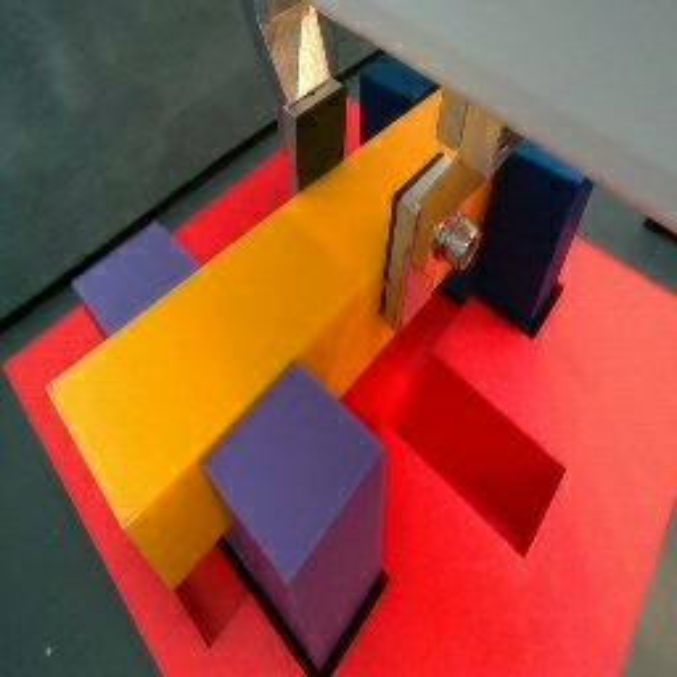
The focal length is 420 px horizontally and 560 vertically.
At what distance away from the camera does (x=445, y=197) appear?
11.1 cm

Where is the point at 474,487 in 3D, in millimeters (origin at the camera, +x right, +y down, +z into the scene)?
(69, 52, 196)

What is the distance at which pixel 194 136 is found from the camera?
32.5cm

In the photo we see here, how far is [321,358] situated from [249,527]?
0.139ft

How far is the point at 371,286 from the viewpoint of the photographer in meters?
0.123

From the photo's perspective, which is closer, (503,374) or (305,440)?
(305,440)

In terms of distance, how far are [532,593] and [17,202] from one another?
32.5cm

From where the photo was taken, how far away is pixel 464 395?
177 mm

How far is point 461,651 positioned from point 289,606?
0.064 meters

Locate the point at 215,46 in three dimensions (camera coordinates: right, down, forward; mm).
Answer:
(-93, -180, 333)

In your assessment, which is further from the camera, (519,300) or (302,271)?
(519,300)

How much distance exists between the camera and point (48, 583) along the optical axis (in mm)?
190

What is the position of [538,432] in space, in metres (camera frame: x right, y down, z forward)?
(0.081, 0.027, 0.161)

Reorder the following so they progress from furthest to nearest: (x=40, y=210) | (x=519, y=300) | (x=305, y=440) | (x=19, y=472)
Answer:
(x=40, y=210), (x=19, y=472), (x=519, y=300), (x=305, y=440)

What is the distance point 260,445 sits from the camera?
0.095 m

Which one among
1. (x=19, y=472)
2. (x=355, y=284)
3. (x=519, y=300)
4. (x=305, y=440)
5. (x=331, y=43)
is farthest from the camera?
(x=331, y=43)

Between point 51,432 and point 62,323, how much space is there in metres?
0.045

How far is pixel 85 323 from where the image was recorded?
191mm

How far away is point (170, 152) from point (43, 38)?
0.091 metres

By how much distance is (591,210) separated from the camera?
306mm

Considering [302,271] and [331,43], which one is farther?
[331,43]

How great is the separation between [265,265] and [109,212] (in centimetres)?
22.8

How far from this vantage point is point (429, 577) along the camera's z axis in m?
0.137
